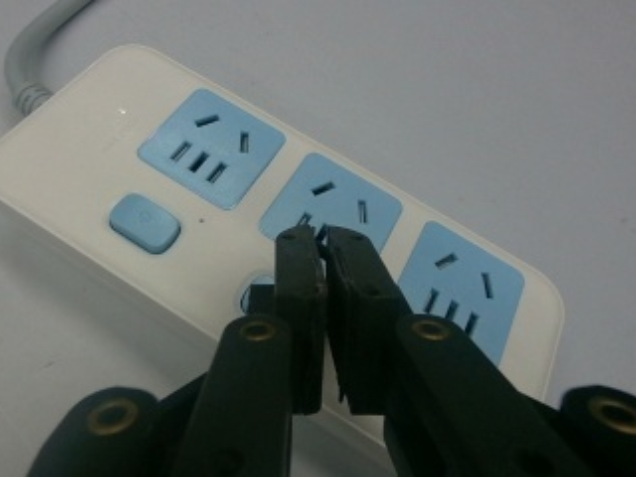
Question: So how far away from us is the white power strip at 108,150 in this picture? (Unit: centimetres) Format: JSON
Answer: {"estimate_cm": 12.0}

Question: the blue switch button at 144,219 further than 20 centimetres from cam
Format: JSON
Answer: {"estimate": false}

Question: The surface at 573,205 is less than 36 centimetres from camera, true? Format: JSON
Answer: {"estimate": true}

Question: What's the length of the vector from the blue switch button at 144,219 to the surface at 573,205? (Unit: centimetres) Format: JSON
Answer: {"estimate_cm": 17.5}

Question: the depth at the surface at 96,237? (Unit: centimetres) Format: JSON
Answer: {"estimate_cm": 10.9}

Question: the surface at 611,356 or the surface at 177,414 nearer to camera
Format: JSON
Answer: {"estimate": "surface at 177,414"}

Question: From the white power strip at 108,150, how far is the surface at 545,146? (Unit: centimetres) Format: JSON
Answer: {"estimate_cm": 18.5}

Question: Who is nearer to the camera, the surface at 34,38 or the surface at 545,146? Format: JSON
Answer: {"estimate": "surface at 34,38"}

